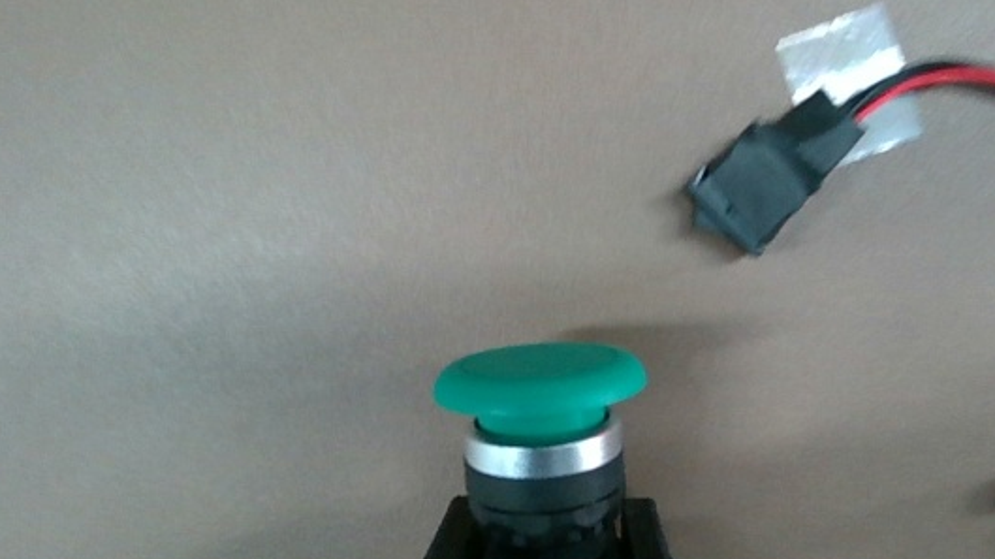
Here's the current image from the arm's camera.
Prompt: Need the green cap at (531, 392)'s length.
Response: About 1.5 in.

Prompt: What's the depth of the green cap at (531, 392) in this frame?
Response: Roughly 5.0 in from the viewpoint.

